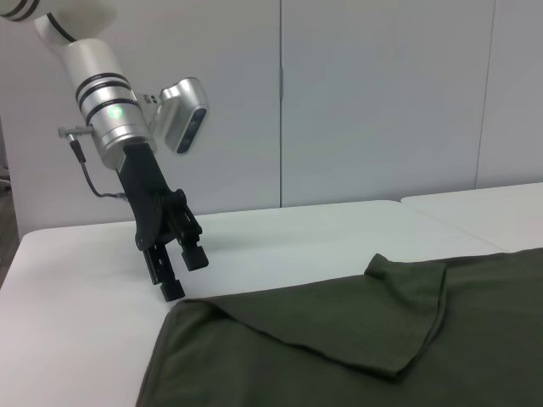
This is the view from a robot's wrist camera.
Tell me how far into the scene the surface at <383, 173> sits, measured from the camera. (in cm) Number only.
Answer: 89.9
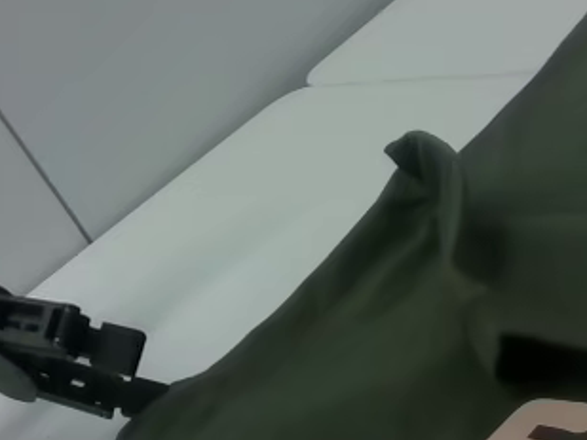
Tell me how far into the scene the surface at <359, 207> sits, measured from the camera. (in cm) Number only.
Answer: 63.9
